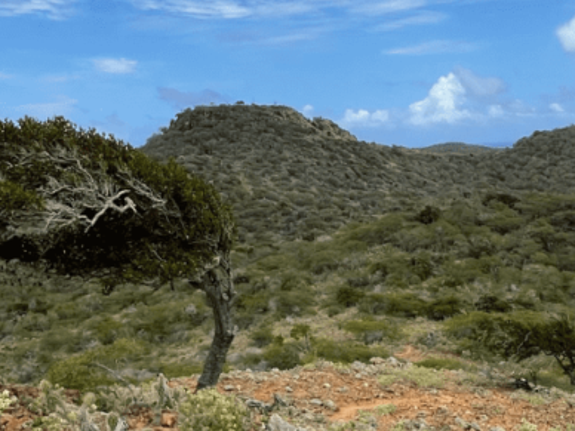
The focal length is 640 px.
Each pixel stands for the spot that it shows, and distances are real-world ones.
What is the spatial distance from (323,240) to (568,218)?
15737 millimetres

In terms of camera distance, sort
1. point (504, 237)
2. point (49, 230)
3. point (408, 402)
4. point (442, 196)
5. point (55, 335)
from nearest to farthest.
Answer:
point (49, 230)
point (408, 402)
point (55, 335)
point (504, 237)
point (442, 196)

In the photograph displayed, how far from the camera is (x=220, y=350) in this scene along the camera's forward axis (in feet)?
44.1

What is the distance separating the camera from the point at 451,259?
34.6 metres

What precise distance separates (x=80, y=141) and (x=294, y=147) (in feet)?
209

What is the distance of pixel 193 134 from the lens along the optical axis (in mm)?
78551

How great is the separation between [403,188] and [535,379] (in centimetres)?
5347

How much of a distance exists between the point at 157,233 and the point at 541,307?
20.7 metres

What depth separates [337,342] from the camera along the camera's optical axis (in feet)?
73.6

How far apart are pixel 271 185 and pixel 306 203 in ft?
19.2

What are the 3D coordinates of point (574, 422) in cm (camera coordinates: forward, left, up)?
(1257, -573, -416)

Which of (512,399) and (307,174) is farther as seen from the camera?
(307,174)

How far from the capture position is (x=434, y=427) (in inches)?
440

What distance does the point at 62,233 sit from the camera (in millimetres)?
11466

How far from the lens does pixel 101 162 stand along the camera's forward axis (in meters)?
11.3

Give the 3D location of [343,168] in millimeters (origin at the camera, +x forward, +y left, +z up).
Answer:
(72177, -6306, 5304)

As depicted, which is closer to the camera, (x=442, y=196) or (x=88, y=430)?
(x=88, y=430)

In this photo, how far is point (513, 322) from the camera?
20.4 m

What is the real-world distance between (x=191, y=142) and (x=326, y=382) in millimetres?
63026

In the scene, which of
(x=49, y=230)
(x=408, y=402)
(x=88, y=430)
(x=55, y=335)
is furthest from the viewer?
(x=55, y=335)

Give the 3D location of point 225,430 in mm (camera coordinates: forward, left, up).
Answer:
(8458, 825, -2894)

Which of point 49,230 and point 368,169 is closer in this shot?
point 49,230

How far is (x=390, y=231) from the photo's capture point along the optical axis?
40189 millimetres
